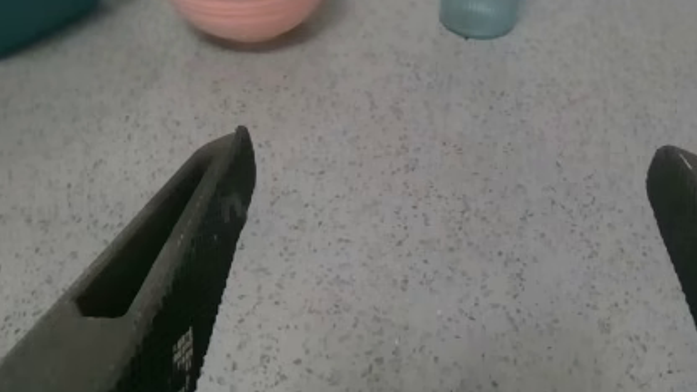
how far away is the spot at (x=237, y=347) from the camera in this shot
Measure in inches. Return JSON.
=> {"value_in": 11.2}
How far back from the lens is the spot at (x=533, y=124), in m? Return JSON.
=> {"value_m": 0.397}
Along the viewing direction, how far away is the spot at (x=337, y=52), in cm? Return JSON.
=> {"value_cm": 46.8}
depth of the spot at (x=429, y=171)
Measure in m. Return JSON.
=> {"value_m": 0.367}
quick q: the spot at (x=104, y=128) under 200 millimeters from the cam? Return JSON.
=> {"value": false}
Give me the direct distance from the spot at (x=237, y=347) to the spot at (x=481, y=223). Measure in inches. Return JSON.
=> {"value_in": 6.3}
